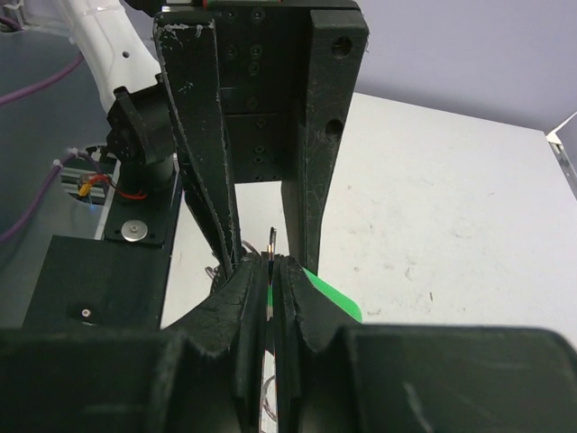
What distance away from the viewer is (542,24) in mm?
634

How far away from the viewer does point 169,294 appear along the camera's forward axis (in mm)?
438

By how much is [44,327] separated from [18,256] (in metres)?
0.09

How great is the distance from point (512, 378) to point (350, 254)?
0.51 meters

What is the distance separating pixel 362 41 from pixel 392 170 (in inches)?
20.36

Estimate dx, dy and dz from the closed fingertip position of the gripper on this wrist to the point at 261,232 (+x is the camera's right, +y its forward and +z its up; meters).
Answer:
(-0.029, 0.367, -0.003)

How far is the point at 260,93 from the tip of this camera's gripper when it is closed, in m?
0.07

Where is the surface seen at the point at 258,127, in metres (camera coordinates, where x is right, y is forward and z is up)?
(-0.012, 0.161, 0.037)

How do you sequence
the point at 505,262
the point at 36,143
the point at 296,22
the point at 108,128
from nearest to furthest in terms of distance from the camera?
1. the point at 296,22
2. the point at 36,143
3. the point at 108,128
4. the point at 505,262

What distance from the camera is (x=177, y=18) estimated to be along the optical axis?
133mm

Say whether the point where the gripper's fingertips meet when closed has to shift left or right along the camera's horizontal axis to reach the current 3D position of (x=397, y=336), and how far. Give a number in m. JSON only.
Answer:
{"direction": "right", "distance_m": 0.016}

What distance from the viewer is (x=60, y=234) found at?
1.444 feet

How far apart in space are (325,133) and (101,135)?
18.11 inches

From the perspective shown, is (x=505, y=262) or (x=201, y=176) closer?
(x=201, y=176)

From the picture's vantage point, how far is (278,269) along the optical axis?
0.434 ft

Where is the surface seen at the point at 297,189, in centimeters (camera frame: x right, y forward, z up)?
(0.4, 16.8, 1.1)

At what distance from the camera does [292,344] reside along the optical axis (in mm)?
80

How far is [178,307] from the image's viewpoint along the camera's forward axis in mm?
434

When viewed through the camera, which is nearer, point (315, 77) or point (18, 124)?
point (315, 77)

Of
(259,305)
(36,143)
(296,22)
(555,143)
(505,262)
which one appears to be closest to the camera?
(259,305)

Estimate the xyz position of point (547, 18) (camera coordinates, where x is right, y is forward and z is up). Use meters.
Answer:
(0.413, 0.627, 0.315)

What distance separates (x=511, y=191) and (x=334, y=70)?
0.66 metres

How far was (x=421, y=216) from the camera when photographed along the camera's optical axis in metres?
0.61

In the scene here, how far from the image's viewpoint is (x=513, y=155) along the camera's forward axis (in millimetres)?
754

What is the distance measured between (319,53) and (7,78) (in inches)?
22.88

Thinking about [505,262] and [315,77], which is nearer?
[315,77]

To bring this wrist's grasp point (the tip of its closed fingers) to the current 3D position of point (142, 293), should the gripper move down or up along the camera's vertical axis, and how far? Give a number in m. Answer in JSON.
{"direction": "down", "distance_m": 0.067}
